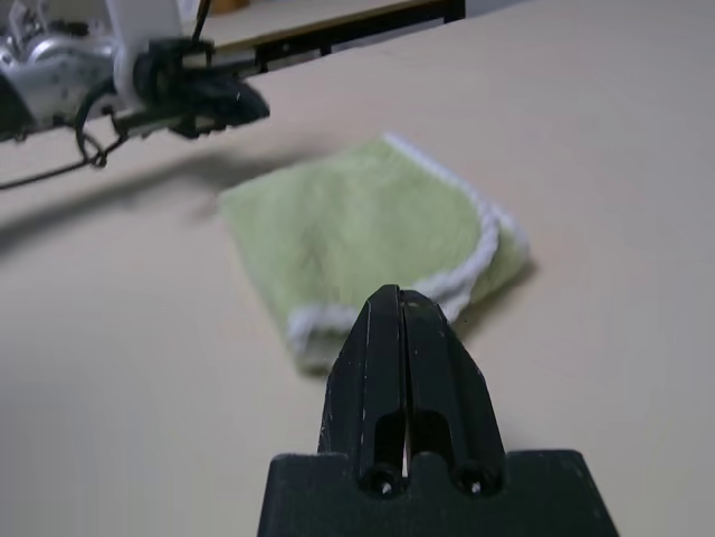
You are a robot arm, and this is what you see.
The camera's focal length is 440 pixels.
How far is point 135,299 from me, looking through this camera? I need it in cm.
24.4

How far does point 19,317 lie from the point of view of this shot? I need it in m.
0.243

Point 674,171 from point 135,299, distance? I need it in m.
0.341

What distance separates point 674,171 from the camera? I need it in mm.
283

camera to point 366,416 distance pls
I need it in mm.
77

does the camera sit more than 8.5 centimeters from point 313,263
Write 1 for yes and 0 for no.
1

